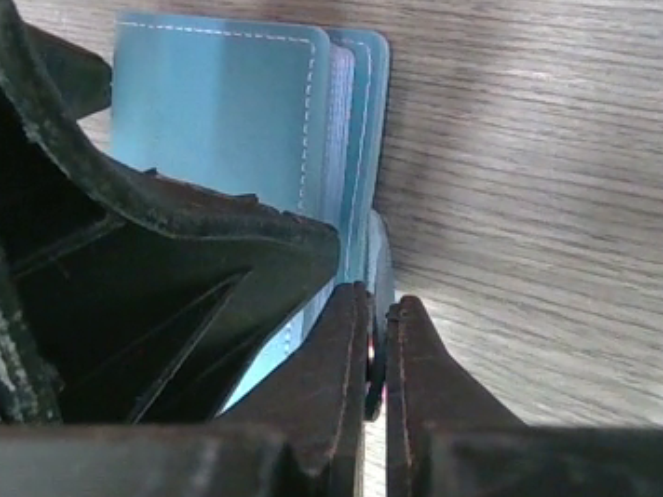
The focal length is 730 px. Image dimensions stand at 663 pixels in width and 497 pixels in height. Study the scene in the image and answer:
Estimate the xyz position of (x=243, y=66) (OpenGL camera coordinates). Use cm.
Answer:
(-2.0, 4.3, -17.1)

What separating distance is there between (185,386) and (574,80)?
0.331ft

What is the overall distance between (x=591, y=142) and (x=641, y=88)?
0.01 meters

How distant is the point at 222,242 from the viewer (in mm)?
126

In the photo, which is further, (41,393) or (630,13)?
(630,13)

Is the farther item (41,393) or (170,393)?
(170,393)

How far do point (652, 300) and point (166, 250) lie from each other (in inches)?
3.93

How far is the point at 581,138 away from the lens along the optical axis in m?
0.15

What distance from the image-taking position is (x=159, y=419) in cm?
13.4

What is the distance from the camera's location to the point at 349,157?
6.83 inches

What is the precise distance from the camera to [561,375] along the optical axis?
0.535ft

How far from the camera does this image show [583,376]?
0.526ft

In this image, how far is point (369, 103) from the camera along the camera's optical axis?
171 millimetres

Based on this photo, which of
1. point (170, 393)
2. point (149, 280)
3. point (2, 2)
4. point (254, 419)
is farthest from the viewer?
point (170, 393)

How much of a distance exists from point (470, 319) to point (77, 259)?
0.10 metres

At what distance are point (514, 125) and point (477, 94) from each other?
0.038 ft

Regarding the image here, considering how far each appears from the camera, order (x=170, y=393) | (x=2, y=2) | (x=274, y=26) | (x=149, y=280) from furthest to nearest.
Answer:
(x=274, y=26), (x=170, y=393), (x=149, y=280), (x=2, y=2)

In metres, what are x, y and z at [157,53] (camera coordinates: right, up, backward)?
(-0.044, 0.049, -0.186)

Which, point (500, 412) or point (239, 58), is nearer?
point (500, 412)

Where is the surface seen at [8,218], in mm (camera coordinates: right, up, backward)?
(-34, 3, -81)

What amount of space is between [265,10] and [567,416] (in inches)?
4.98

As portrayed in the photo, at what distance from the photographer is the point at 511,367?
0.17 m

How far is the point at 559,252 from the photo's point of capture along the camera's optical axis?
159 mm
